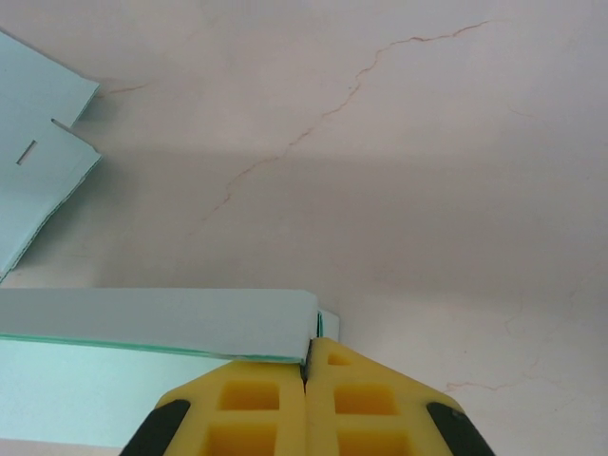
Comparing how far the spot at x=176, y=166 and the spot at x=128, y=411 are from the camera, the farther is the spot at x=176, y=166.
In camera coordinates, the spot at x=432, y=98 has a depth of 230 mm.
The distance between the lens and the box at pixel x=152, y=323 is 101 mm.
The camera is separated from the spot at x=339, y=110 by 236 mm.
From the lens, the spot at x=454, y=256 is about 206 mm away.
